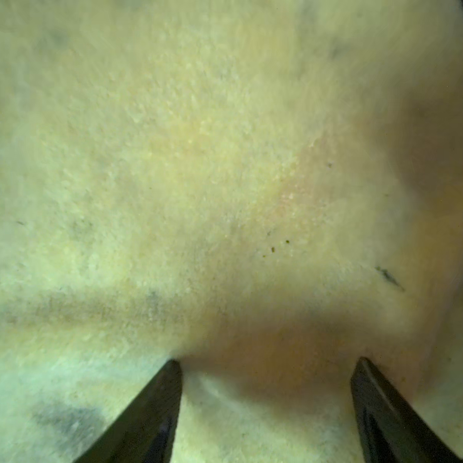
Input: The yellow cloth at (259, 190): lateral and vertical shift needed to align the TCP, in centimeters?
Output: 0.4 left; 5.8 up
Input: Along the approach vector, what's the offset from the TCP to the yellow cloth, in centimeters?
Output: 2.3
